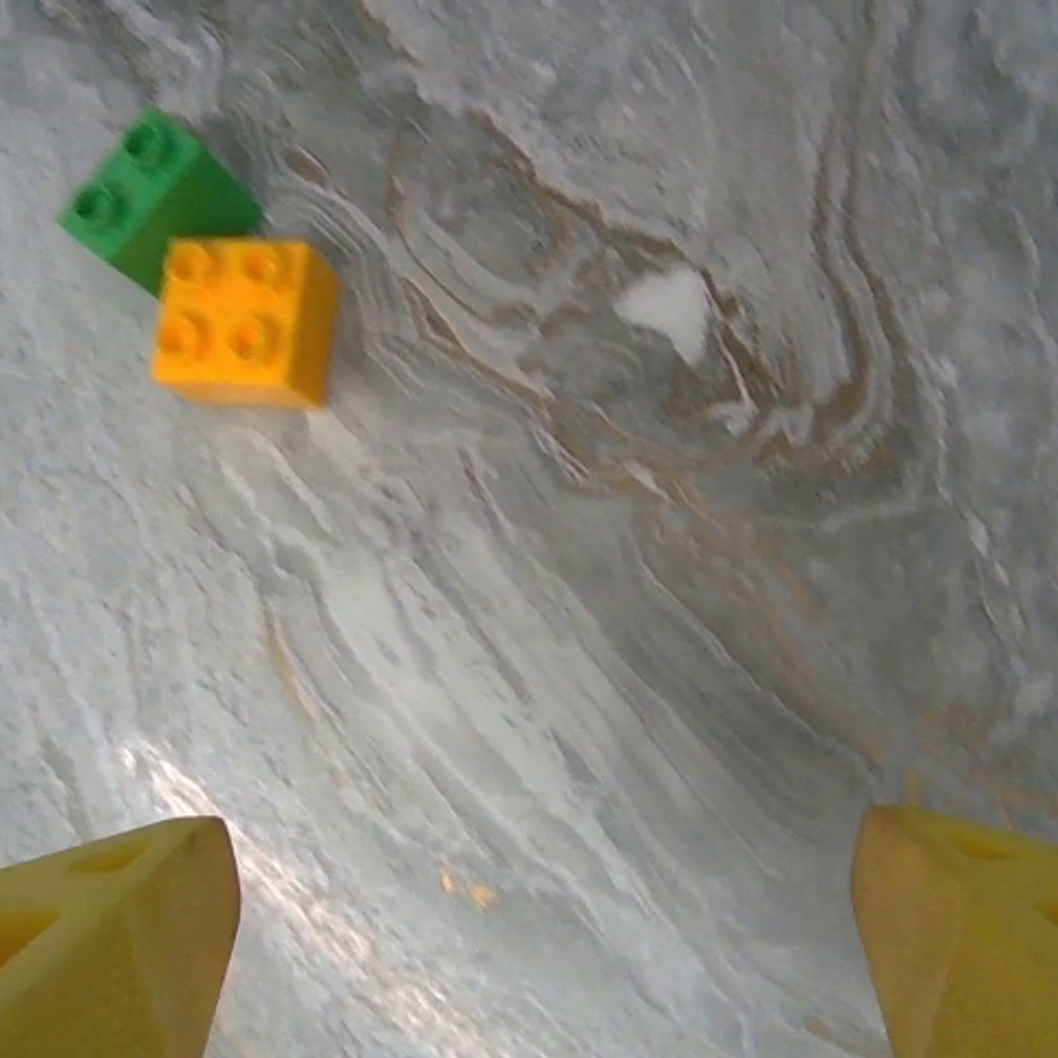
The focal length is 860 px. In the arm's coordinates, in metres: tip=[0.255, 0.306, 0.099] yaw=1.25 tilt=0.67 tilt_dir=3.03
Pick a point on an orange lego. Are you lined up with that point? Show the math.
Orange lego: at (243, 320)
Spot straight below the gripper: (610, 790)
Error right in the picture: about -0.069 m
Error up in the picture: about 0.094 m
Picture right, in the arm's axes = (cos(yaw), sin(yaw)) = (cos(1.25), sin(1.25)) = (0.315, 0.949)
Picture up, in the arm's axes = (-sin(yaw), cos(yaw)) = (-0.949, 0.315)
Move = error right * picture right + error up * picture up = -0.069 * (0.315, 0.949) + 0.094 * (-0.949, 0.315) = (-0.111, -0.036) m
New position = tip + move = (0.255, 0.306) + (-0.111, -0.036) = (0.144, 0.270) m
Distance to move = sqrt((-0.111)^2 + (-0.036)^2) = 0.117 m
Lined up (within 0.02 m)? 0.117 >= 0.02, so no
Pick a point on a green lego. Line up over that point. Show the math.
Green lego: at (162, 197)
Spot straight below the gripper: (610, 790)
Error right in the picture: about -0.085 m
Error up in the picture: about 0.120 m
Picture right, in the arm's axes = (cos(yaw), sin(yaw)) = (cos(1.25), sin(1.25)) = (0.315, 0.949)
Picture up, in the arm's axes = (-sin(yaw), cos(yaw)) = (-0.949, 0.315)
Move = error right * picture right + error up * picture up = -0.085 * (0.315, 0.949) + 0.120 * (-0.949, 0.315) = (-0.141, -0.043) m
New position = tip + move = (0.255, 0.306) + (-0.141, -0.043) = (0.114, 0.263) m
Distance to move = sqrt((-0.141)^2 + (-0.043)^2) = 0.147 m
Lined up already (within 0.02 m)? 0.147 >= 0.02, so no
